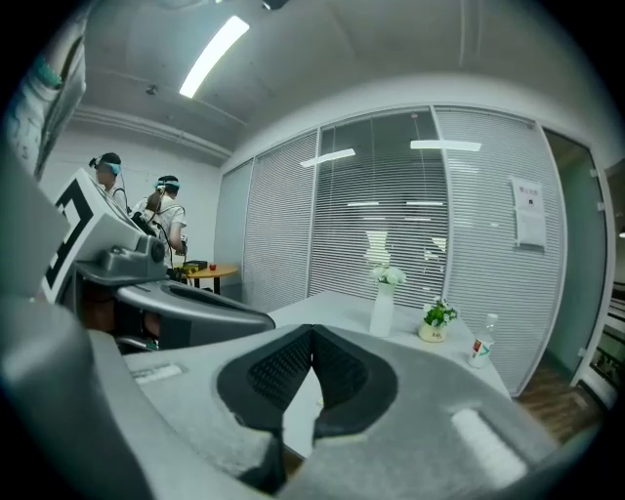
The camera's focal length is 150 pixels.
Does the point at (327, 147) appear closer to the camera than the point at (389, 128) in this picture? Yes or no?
no
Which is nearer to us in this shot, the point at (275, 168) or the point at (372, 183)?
the point at (372, 183)
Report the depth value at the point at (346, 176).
approx. 1.225 metres
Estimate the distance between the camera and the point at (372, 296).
approx. 1.088 metres
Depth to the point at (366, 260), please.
approx. 1.126 metres
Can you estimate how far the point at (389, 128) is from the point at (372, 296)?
approx. 1.467 metres
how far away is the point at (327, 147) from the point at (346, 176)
approx. 0.425 metres
